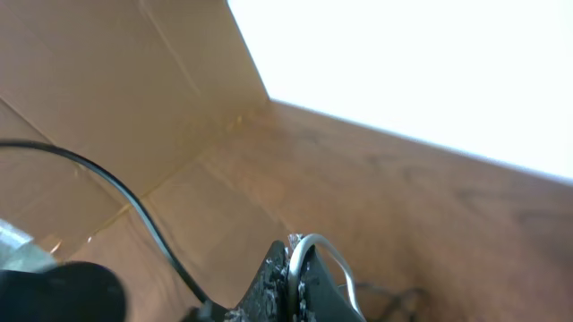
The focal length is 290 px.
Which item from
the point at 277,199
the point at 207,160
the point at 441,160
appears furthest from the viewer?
the point at 207,160

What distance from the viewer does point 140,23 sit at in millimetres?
745

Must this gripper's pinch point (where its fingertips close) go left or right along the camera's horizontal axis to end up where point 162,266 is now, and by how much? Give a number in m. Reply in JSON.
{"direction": "left", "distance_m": 0.277}

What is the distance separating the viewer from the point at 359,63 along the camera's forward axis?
0.661 meters

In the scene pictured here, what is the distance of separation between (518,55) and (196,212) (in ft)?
2.375

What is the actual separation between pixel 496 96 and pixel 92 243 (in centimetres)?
101.2

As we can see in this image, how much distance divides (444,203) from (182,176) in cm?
71.0

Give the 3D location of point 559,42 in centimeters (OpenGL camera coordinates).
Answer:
(36.5, 15.6, -38.3)

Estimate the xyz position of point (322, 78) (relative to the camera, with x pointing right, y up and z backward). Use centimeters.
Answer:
(10.5, 22.1, -78.7)

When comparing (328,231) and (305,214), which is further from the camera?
(305,214)

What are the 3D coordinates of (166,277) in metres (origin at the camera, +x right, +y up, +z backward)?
(-0.258, -0.259, -0.633)

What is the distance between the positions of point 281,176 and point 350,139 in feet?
0.669

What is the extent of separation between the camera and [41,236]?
77.6cm

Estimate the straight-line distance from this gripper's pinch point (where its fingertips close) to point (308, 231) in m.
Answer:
0.517

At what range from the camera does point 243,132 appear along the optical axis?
96.0 cm

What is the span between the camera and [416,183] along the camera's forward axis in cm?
58.9

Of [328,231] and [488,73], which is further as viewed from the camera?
[328,231]

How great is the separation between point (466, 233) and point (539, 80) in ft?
0.844

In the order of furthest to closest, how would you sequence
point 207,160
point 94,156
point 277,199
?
1. point 207,160
2. point 94,156
3. point 277,199

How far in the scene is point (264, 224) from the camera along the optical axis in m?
0.648

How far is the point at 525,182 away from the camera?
51.2 cm

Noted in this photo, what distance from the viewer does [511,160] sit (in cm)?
53.4

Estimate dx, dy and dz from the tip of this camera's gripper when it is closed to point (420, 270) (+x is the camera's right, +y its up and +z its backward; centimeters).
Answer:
(22.1, -14.5, -37.3)

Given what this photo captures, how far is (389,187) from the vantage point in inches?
23.85

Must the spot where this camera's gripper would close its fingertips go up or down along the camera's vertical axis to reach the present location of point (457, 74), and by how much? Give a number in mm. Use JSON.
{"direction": "up", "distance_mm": 185}

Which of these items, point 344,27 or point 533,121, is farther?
point 344,27

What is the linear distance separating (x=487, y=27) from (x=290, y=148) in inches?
20.03
